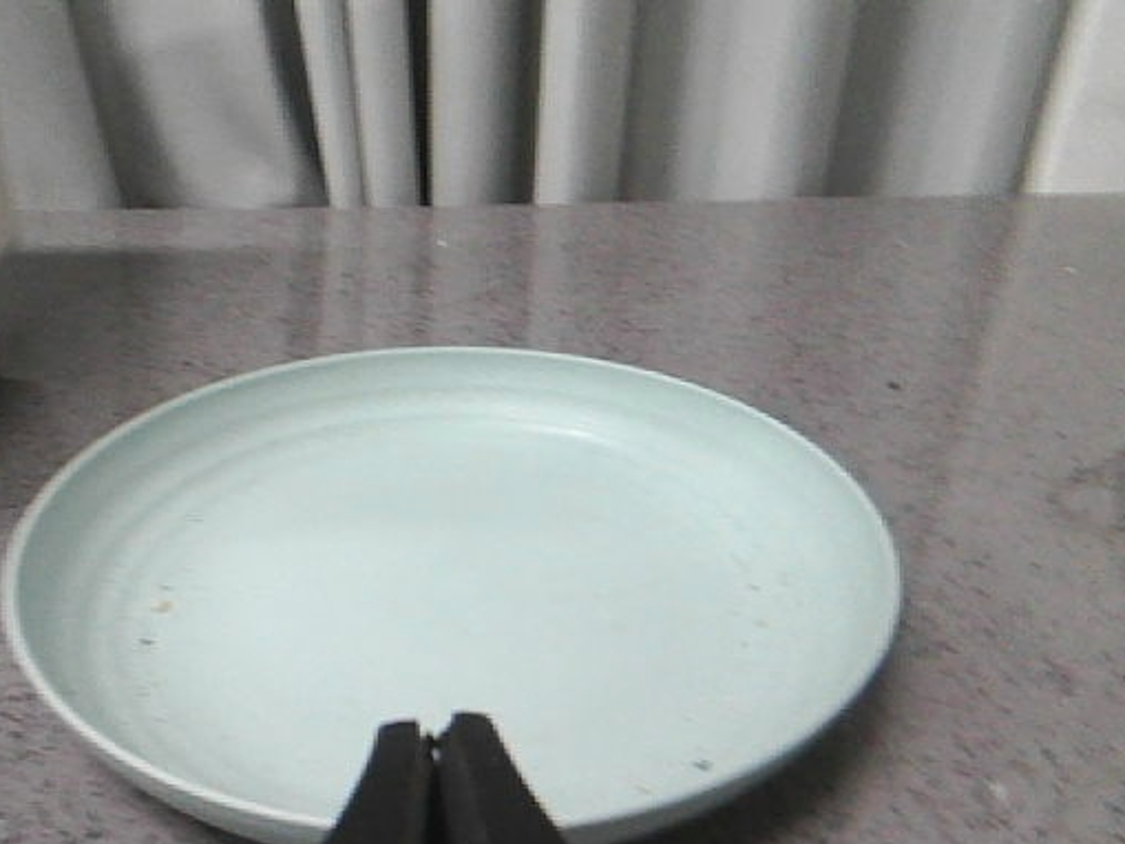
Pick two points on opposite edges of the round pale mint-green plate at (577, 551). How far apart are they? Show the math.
Physical size ≈ 18.8 cm
Edge pixels: (5, 597), (898, 597)
Size in the image = 898 − 5 = 893 px
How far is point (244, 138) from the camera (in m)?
0.599
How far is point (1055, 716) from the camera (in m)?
0.235
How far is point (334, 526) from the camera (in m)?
0.299
